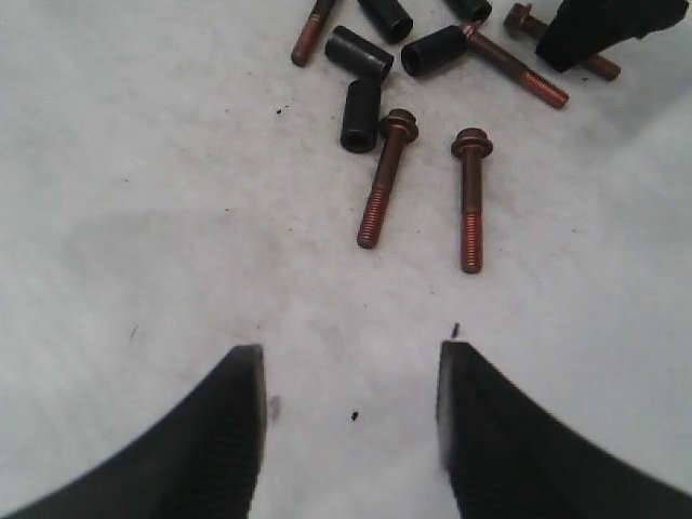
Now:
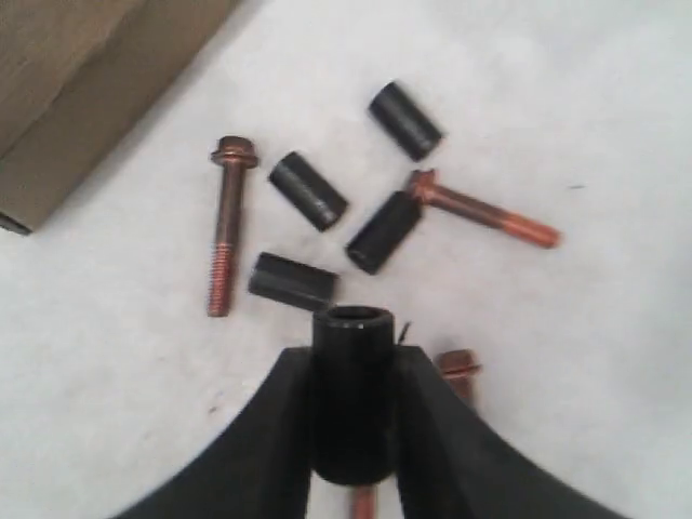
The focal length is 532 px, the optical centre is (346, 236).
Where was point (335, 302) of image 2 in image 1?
[386, 86]
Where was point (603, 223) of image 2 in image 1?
[603, 108]
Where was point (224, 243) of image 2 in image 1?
[316, 15]
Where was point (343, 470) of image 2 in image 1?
moved
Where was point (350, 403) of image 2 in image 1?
moved
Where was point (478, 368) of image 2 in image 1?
[484, 154]
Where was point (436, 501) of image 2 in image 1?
on the gripper
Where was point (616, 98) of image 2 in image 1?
hidden
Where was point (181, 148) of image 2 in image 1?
out of view
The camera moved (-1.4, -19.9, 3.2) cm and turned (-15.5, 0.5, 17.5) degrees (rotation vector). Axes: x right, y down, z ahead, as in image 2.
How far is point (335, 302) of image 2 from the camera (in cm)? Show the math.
Same point in image 1: (386, 86)
Lens distortion: small
With the camera's turn undone = (386, 86) rotated by (15.5, -0.5, -17.5) degrees = (309, -90)
Shift in y = -90 - 302 = -392 px
Pixels from centre = -90 - 236 = -326 px
Depth = (focal length * move down - pixels from centre * move ahead) / shift = (532 * (-19.9) - (-326) * 3.2) / (-392) = (-10586.8 - (-1043.2)) / (-392) = -9543.6 / (-392) = 24.3 cm
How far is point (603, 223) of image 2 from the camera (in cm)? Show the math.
Same point in image 1: (603, 108)
Lens distortion: small
With the camera's turn undone = (603, 108) rotated by (15.5, -0.5, -17.5) degrees = (551, -141)
Shift in y = -141 - 223 = -364 px
Pixels from centre = -141 - 236 = -377 px
Depth = (focal length * move down - pixels from centre * move ahead) / shift = (532 * (-19.9) - (-377) * 3.2) / (-364) = (-10586.8 - (-1206.4)) / (-364) = -9380.4 / (-364) = 25.8 cm
